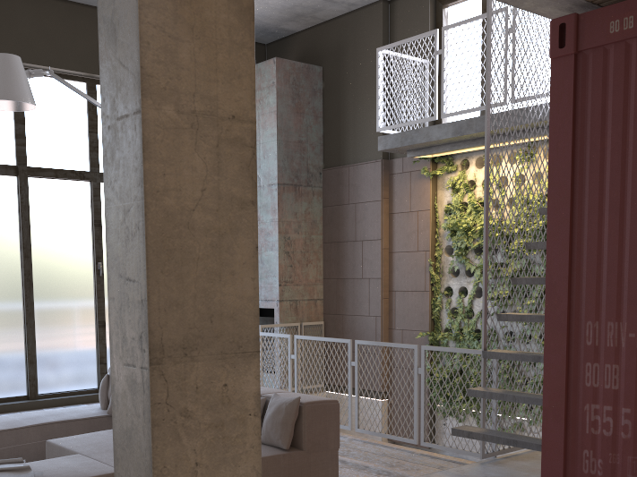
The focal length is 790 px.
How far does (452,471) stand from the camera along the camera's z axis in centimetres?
604

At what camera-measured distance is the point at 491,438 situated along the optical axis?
18.9ft

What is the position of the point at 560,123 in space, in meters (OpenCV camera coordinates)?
(1.48, -0.70, 5.04)

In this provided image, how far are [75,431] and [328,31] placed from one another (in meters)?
6.87

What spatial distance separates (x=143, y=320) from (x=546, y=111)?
4985 mm

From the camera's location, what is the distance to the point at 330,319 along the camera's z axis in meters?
11.1

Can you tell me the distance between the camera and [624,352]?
4.65 m

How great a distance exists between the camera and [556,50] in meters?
5.06

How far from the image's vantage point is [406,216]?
402 inches

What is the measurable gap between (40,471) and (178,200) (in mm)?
2571

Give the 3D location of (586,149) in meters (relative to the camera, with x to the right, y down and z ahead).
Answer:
(1.61, -0.53, 4.93)

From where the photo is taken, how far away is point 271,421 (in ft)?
17.2

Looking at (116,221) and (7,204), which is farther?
(7,204)

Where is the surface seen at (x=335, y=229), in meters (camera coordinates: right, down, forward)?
(0.23, -0.11, 11.05)

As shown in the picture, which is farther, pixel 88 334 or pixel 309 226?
pixel 309 226

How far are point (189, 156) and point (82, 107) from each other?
26.4 feet

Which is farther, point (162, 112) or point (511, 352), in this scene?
point (511, 352)

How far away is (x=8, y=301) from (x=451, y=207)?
563 centimetres

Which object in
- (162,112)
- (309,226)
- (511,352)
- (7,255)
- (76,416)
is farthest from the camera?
(309,226)

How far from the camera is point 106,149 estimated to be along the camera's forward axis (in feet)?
10.5

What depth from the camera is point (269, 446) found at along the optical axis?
5.28 metres

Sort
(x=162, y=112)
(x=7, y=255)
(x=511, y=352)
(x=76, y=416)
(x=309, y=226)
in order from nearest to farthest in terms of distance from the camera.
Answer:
(x=162, y=112), (x=511, y=352), (x=76, y=416), (x=7, y=255), (x=309, y=226)

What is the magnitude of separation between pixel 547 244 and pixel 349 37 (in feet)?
21.6
